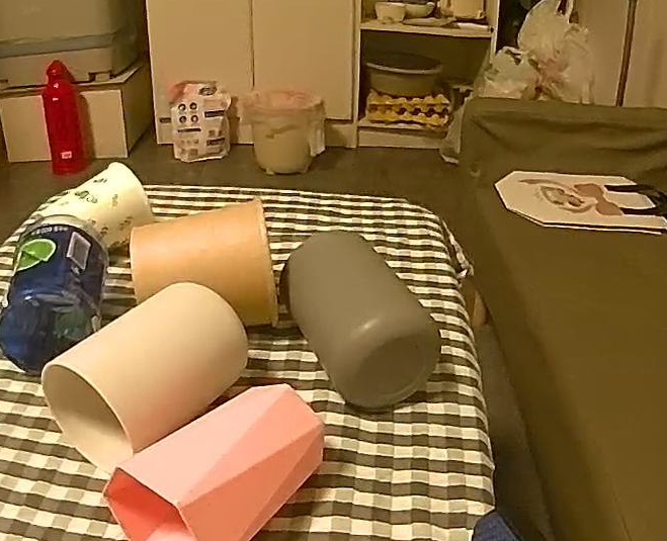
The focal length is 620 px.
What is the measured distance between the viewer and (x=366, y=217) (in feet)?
1.92

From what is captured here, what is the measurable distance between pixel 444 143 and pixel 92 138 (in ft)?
3.98

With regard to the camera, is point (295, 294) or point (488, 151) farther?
point (488, 151)

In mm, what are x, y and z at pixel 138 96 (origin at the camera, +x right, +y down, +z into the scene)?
(-667, -626, 2069)

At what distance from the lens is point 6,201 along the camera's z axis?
1.74 metres

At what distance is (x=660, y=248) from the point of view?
101.4cm

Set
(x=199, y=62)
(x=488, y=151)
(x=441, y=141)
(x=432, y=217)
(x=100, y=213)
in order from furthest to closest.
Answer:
(x=441, y=141)
(x=199, y=62)
(x=488, y=151)
(x=432, y=217)
(x=100, y=213)

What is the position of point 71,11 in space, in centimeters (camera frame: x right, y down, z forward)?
(-81.2, -86.7, 178.3)

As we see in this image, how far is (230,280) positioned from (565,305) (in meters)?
0.62

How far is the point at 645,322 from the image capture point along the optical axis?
827 millimetres

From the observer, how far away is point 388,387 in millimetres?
350

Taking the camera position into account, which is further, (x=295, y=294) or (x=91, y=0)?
(x=91, y=0)

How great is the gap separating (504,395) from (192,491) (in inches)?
38.11

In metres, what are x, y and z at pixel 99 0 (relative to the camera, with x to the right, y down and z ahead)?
(-0.711, -0.890, 1.778)

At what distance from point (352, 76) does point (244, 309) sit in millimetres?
1803

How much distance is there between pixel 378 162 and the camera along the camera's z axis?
6.763ft

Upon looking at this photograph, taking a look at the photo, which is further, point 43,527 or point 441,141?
point 441,141

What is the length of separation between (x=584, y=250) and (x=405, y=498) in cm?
80.2

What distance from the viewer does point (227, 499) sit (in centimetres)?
24.0

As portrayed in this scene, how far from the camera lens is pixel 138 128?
6.941 ft

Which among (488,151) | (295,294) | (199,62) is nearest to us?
(295,294)

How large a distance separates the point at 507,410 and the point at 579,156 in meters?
0.54

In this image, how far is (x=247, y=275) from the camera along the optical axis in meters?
0.38
